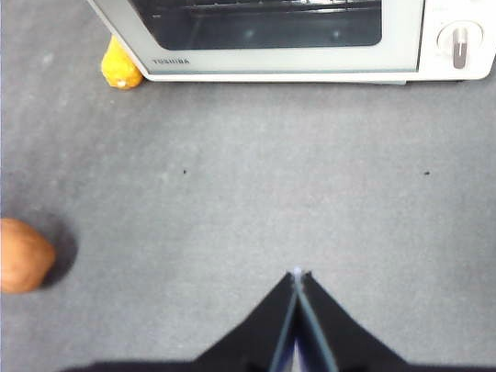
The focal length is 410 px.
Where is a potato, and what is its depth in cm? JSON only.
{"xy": [19, 254], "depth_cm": 37.6}
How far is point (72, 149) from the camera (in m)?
0.48
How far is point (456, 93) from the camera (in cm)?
42.4
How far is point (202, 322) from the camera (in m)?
0.37
